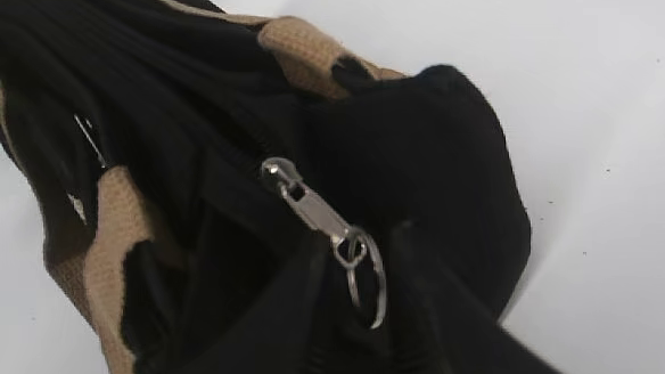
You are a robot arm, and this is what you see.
Measured against the claw, the bag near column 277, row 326 lies left.
